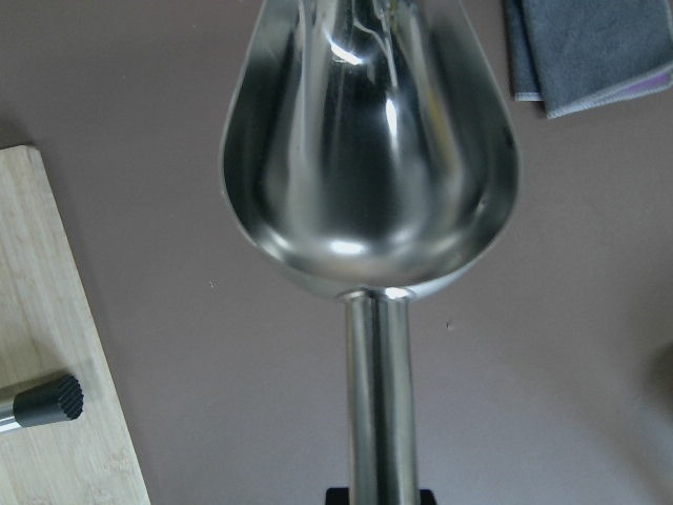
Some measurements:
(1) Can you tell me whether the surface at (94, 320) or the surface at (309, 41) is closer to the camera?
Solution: The surface at (309, 41).
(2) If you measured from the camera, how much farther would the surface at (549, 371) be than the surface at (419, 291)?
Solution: 30.6 centimeters.
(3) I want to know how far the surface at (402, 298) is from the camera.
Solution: 11.0 centimeters.
